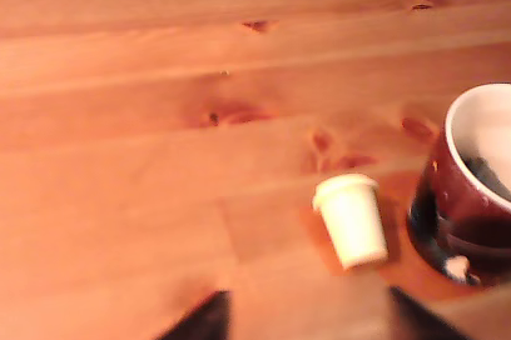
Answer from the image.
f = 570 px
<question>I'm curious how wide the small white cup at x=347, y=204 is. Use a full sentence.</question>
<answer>To grasp the small white cup at x=347, y=204, the gripper must open about 1.1 inches.</answer>
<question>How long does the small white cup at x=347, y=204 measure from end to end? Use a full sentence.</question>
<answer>The span of the small white cup at x=347, y=204 along its longest direction is 1.8 inches.</answer>
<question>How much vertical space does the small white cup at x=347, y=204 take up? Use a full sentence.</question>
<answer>In this pose, the height of the small white cup at x=347, y=204 is 1.5 inches.</answer>
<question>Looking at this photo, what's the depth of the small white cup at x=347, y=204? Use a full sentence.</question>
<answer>Looking through the camera, the small white cup at x=347, y=204 is about 11.3 inches away.</answer>
